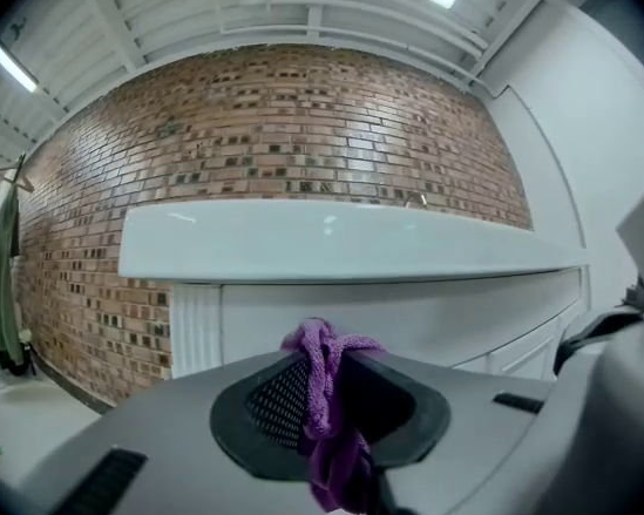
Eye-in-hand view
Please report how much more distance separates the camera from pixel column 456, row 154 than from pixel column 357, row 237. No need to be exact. roughly 71cm
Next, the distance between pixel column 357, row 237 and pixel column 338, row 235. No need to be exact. roughly 1cm
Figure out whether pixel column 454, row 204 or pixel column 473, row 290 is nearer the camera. pixel column 473, row 290
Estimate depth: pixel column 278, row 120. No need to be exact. roughly 69cm
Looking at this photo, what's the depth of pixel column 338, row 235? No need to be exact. roughly 10cm
